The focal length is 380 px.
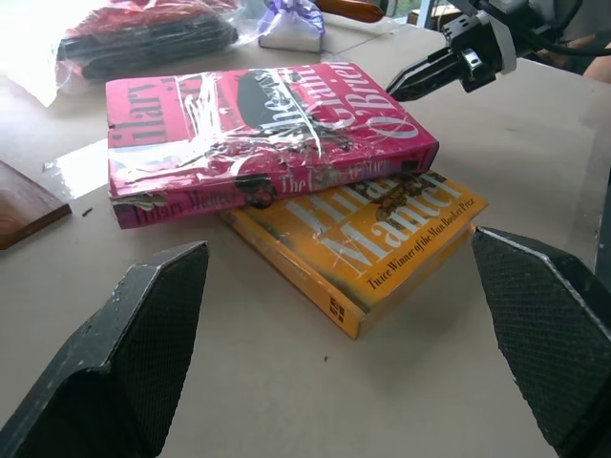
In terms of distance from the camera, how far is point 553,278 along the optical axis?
0.227 ft

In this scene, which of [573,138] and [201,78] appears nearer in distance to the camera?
[201,78]

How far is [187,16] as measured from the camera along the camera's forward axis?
0.440 metres

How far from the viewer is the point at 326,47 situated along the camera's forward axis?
0.566 metres

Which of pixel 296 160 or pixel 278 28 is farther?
pixel 278 28

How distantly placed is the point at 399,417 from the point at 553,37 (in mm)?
310

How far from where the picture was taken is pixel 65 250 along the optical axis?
22.5cm

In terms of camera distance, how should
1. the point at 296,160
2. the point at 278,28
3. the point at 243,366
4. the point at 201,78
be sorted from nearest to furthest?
the point at 243,366 → the point at 296,160 → the point at 201,78 → the point at 278,28

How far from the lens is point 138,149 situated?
0.243 m

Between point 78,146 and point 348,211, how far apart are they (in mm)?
228

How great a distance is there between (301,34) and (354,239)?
1.311 feet

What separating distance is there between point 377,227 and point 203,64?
356mm

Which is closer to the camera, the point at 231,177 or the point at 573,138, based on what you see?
the point at 231,177

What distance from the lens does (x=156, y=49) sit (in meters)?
0.433

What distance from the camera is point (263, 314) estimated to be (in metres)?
0.209

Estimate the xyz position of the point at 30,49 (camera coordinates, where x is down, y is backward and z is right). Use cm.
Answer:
(-18.7, -37.9, -28.0)

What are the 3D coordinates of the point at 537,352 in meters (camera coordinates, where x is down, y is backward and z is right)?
(0.024, -0.073, 0.046)

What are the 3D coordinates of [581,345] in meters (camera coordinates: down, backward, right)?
(0.019, -0.062, 0.046)

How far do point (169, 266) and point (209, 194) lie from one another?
15.3 centimetres

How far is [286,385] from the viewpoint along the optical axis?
0.599ft

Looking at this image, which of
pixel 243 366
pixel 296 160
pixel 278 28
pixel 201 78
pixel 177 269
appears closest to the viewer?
pixel 177 269

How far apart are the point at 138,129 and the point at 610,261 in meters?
0.355

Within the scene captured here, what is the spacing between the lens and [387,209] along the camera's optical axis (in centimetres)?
25.8
